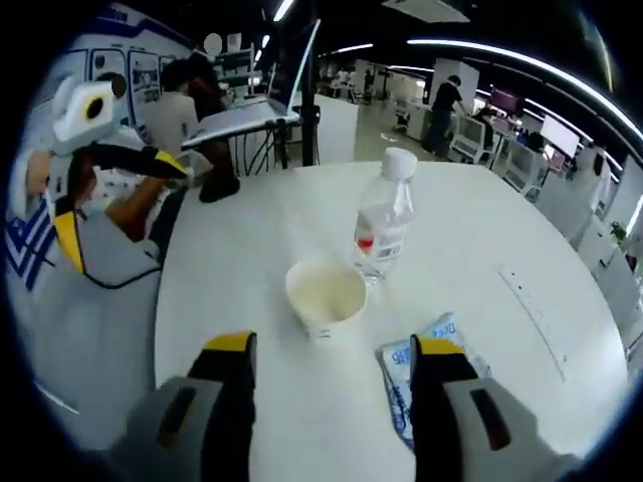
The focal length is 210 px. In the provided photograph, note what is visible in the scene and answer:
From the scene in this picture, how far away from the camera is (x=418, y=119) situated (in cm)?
318.0

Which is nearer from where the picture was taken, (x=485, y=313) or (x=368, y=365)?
(x=368, y=365)

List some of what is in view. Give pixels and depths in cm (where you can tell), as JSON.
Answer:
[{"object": "cup", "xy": [325, 293], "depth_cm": 21.8}, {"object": "laptop", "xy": [251, 115], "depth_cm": 42.2}, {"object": "flush panel", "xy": [532, 301]}, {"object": "bottle", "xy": [384, 226], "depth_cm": 19.9}, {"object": "packet", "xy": [402, 366], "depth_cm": 19.2}]

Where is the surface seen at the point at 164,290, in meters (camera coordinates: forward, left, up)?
(0.239, 0.250, -0.071)

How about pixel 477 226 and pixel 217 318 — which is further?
pixel 477 226

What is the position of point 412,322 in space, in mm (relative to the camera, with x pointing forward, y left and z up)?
(238, -103, -100)

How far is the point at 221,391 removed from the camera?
0.181ft

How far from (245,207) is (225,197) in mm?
72

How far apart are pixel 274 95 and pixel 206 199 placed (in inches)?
14.29

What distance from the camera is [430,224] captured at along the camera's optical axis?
38.7cm

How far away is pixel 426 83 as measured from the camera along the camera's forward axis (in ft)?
11.12

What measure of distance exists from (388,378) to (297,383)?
3.74 inches

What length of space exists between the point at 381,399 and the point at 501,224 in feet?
1.69

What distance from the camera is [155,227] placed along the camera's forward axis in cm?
54.5

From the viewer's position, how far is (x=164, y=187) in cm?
65.9

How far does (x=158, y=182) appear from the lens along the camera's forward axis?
0.60 metres

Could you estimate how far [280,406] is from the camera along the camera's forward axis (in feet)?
0.53
